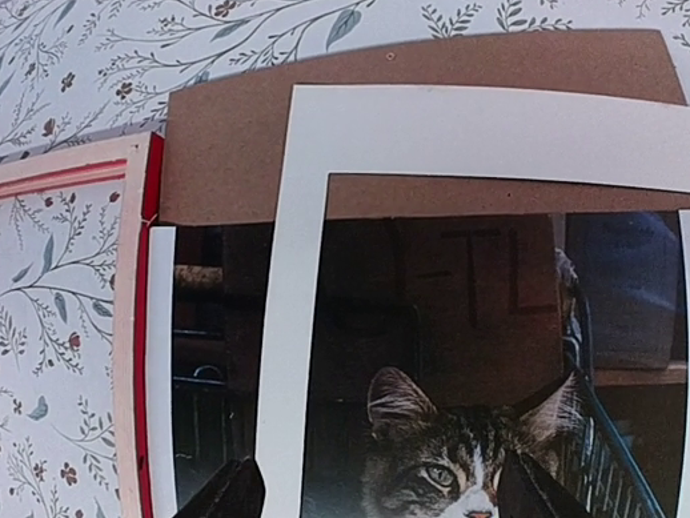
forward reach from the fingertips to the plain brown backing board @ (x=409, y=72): 18.6 centimeters
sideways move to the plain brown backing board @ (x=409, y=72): right: 2.0 centimeters
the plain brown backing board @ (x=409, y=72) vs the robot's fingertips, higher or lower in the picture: higher
